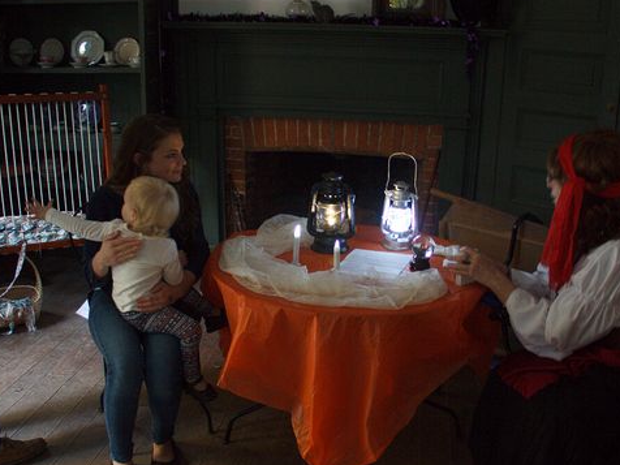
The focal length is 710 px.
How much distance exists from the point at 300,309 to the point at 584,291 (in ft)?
2.34

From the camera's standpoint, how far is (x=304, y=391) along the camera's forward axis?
1.91 m

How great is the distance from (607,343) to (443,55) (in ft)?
7.34

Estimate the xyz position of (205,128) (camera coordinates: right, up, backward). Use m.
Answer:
(-0.60, 0.59, -4.06)

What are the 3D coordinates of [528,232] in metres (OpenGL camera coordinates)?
(0.84, 0.00, -2.68)

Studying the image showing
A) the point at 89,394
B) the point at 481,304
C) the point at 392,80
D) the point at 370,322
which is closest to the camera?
the point at 370,322

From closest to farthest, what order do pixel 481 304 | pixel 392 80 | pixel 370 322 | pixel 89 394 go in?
pixel 370 322 → pixel 481 304 → pixel 89 394 → pixel 392 80

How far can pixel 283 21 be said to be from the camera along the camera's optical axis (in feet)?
12.4

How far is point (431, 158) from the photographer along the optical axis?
3.87 metres

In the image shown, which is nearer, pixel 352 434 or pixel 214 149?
pixel 352 434

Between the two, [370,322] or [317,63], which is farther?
[317,63]

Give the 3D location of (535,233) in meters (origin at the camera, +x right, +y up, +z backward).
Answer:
(0.87, -0.01, -2.68)

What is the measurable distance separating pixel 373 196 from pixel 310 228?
7.16 feet

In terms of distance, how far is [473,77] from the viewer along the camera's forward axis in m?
3.69

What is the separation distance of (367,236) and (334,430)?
0.82 metres

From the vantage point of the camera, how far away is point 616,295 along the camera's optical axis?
173cm

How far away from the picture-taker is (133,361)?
2046 mm

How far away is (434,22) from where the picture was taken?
3.61 meters

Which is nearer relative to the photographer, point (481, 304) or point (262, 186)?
point (481, 304)

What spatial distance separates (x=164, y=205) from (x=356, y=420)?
783 millimetres

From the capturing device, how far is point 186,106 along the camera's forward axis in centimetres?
404

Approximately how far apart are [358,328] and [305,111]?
2.32 meters

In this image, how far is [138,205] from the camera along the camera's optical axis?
6.41 feet
